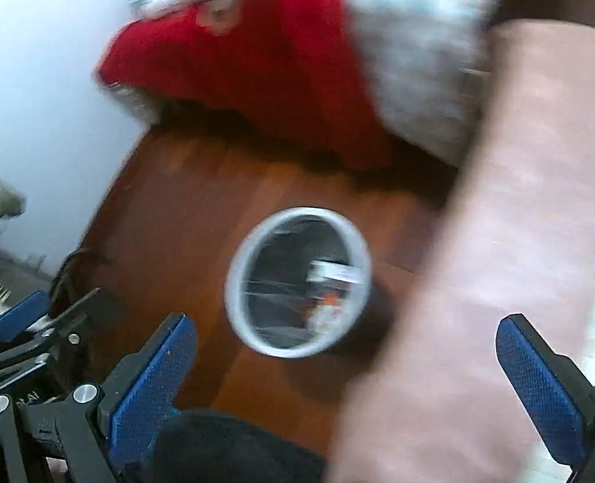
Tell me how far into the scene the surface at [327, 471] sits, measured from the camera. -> 16.3 inches
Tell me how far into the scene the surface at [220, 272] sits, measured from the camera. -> 41.4 inches
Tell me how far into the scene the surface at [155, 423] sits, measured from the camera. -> 3.3 inches
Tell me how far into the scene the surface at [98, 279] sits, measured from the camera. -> 55.6 inches
